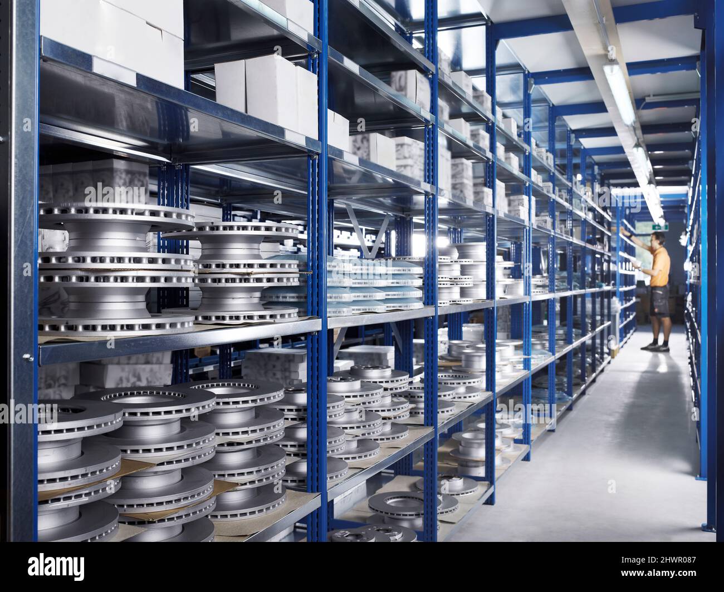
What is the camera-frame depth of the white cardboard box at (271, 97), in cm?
218.9
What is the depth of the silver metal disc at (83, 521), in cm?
173.2
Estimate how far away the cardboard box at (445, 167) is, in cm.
407.0
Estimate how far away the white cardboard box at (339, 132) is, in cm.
275.2
